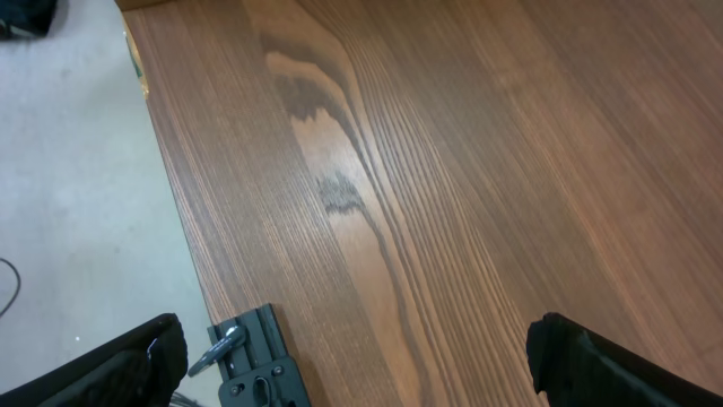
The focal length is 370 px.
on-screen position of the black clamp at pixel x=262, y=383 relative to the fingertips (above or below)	Below.
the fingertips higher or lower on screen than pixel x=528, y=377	Higher.
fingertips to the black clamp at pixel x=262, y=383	270 millimeters.
